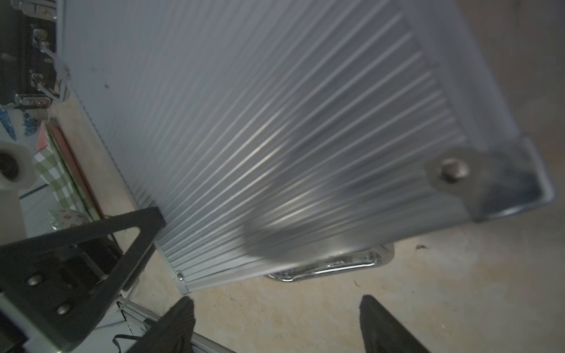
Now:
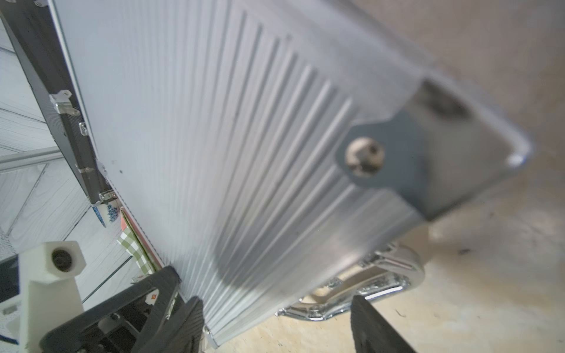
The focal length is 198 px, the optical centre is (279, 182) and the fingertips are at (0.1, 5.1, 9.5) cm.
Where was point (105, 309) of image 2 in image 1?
[64, 239]
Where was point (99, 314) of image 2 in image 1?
[58, 242]
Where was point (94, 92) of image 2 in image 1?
out of view
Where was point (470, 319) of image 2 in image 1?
[407, 292]
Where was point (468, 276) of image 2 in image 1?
[417, 264]
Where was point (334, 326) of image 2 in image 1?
[295, 288]
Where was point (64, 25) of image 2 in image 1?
out of view
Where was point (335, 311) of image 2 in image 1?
[300, 276]
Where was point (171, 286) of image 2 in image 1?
[154, 229]
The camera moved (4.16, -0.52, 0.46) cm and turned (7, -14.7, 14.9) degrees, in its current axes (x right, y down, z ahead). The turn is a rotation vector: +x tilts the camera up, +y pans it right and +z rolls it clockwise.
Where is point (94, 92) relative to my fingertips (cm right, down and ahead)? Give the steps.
Same point in image 1: out of view, so can't triangulate
Depth ≈ 11.7 cm
Right of the camera ≈ -10.9 cm
Down from the camera ≈ -5.0 cm
From the fingertips = (right, down, depth) − fingertips = (-10.9, -5.0, 11.7) − (0.1, 5.1, 9.5) = (-11.0, -10.1, 2.2) cm
Between the fingers? no
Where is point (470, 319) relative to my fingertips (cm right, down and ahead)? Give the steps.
Same point in image 1: (407, 292)
Lens distortion: small
With the camera's turn undone = (407, 292) rotated by (-7, 14.7, -14.9) degrees = (553, 304)
Disparity in x = 553 − 470 = 83 px
Pixels from centre = 553 − 279 = 274 px
Depth = (focal length × move right − pixels from centre × move ahead) / disparity = (198 × 4.16 − 274 × 0.46) / 83 = (823.68 − 126.04) / 83 = 697.64 / 83 = 8.4 cm
Right of the camera ≈ 8.2 cm
Down from the camera ≈ 5.4 cm
From the fingertips = (right, down, depth) − fingertips = (8.2, 5.4, 8.4) − (0.1, 5.1, 9.5) = (8.1, 0.3, -1.1) cm
Between the fingers? no
